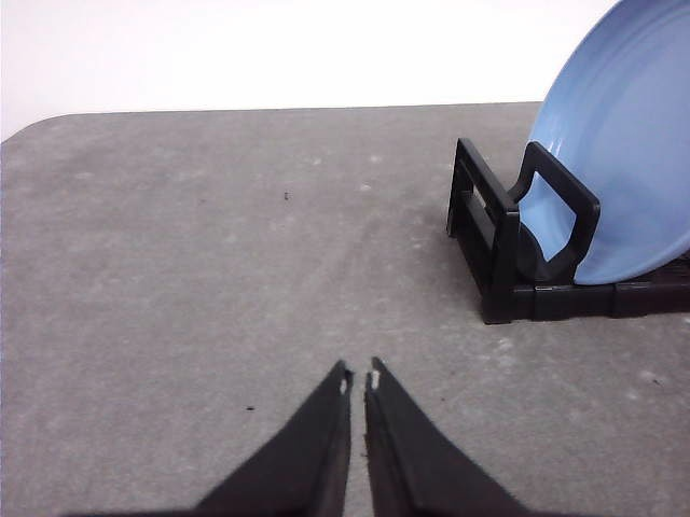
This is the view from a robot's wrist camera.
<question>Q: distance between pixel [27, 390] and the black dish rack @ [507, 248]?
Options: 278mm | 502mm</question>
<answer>278mm</answer>
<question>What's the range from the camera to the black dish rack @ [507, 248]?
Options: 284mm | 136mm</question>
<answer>284mm</answer>
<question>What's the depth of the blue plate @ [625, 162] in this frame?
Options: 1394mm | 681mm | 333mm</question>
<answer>333mm</answer>
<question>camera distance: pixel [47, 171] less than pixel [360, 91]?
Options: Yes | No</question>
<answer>Yes</answer>
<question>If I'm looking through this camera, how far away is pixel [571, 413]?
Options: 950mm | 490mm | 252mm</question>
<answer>252mm</answer>
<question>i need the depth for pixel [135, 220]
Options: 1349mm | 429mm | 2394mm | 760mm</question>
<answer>429mm</answer>
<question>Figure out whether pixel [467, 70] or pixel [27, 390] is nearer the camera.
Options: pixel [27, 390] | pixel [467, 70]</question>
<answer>pixel [27, 390]</answer>
